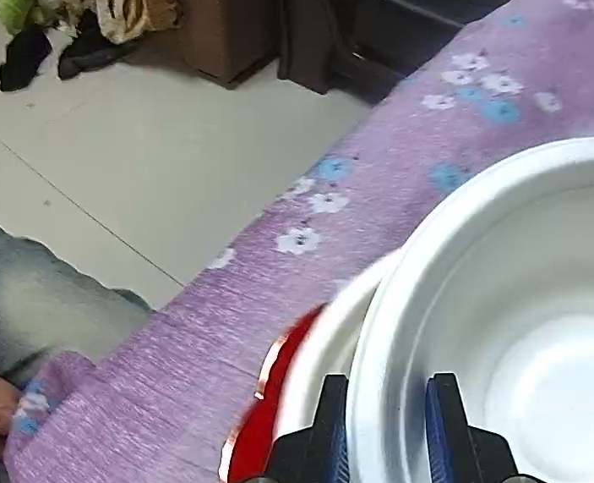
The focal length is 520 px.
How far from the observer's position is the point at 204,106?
4.815 ft

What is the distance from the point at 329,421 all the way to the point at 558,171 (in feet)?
0.258

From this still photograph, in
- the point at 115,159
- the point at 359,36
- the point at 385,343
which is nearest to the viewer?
the point at 385,343

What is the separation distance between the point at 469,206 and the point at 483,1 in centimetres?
117.0

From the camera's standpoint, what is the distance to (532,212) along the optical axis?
122 millimetres

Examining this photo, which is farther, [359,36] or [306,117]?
[306,117]

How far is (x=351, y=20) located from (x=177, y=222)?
649 millimetres

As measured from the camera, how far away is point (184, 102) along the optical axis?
4.853ft

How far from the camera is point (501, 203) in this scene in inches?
4.55

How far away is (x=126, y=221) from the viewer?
1.246 meters

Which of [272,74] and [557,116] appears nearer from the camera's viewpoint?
[557,116]

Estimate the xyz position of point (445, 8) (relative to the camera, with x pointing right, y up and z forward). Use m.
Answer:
(0.316, 0.528, 1.055)

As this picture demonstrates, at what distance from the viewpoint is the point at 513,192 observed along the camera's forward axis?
11.5 cm

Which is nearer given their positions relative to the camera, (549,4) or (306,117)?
(549,4)

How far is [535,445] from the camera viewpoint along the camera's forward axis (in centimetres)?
12.8

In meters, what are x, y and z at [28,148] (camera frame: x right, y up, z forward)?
(-0.831, 0.280, 1.430)

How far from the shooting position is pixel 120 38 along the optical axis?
58.63 inches

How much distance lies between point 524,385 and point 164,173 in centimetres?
128.1

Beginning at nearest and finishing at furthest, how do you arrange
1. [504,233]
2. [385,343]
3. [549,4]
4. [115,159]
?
[385,343]
[504,233]
[549,4]
[115,159]

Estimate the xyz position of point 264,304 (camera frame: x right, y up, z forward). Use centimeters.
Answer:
(-1.5, -2.8, 23.5)

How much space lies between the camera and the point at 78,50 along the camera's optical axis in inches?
62.22

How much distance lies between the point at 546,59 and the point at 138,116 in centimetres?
131.4

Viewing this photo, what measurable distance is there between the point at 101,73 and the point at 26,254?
4.470 feet
